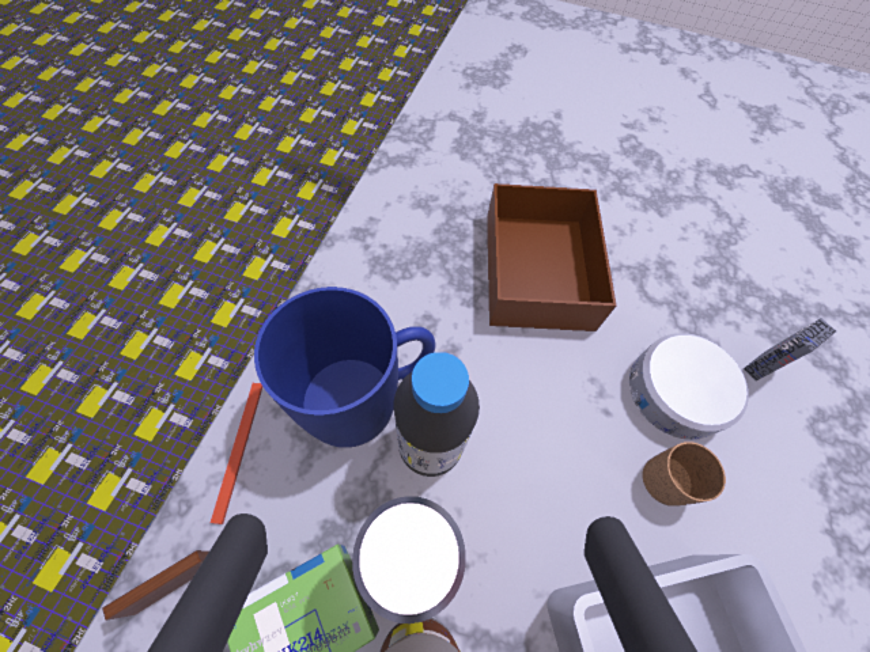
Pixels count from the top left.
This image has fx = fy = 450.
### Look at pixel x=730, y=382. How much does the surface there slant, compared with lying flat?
0 deg.

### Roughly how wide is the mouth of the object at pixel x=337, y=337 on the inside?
8.2cm.

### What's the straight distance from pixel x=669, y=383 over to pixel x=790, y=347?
10.0cm.

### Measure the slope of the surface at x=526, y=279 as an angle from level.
0 deg.

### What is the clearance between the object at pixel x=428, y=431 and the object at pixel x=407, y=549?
3.1cm.

